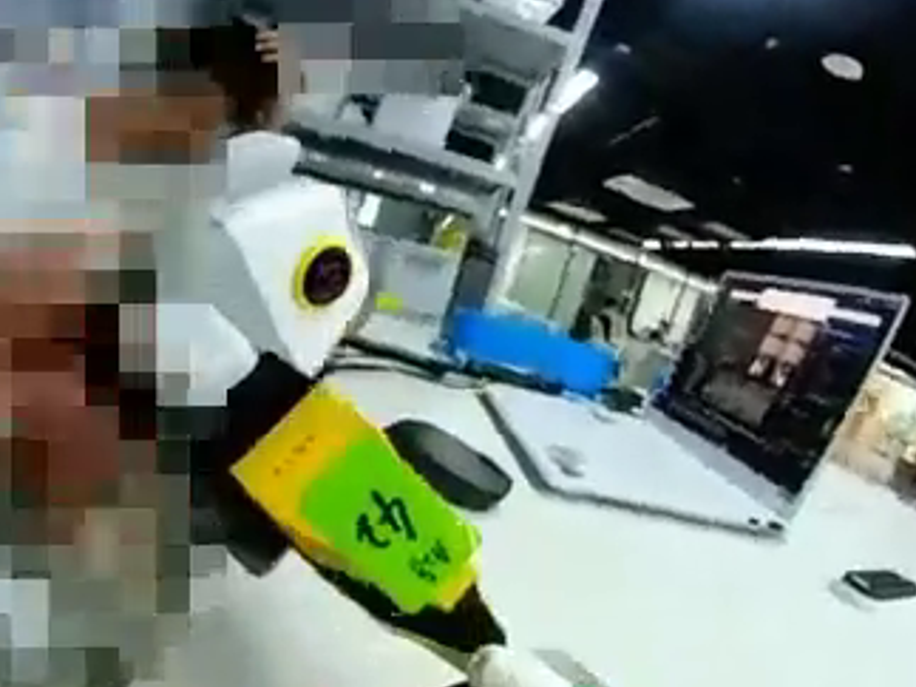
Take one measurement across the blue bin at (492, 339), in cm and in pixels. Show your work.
Physical size: about 30.0 cm
Edges: (448, 324), (614, 375)
Size in pixels = sqrt((614 - 448)^2 + (375 - 324)^2) = 174 px
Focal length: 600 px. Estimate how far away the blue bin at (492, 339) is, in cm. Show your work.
Depth = focal length * physical size / size in pixels = 600 * 30.0 / 174 = 103.4 cm
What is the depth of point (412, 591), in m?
0.105
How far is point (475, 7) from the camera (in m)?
1.670
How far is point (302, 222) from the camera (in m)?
0.184
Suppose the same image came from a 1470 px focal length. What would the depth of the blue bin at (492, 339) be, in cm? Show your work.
Depth = focal length * physical size / size in pixels = 1470 * 30.0 / 174 = 253.4 cm
